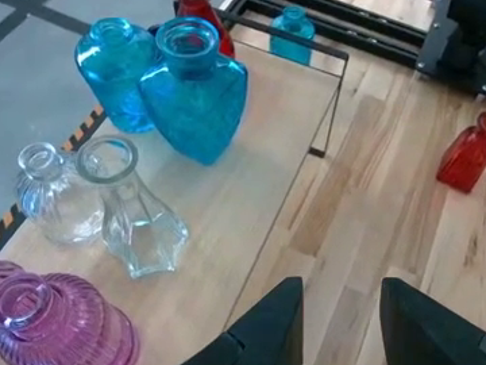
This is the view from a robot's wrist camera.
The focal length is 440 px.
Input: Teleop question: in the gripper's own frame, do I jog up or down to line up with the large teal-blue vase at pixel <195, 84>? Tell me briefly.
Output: It's up.
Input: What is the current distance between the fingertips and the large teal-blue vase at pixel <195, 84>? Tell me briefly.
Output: 0.281 m.
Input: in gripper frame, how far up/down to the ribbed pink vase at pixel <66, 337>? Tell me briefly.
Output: It's 0.089 m down in the gripper's frame.
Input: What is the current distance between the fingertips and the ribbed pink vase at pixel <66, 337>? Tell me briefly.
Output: 0.203 m.
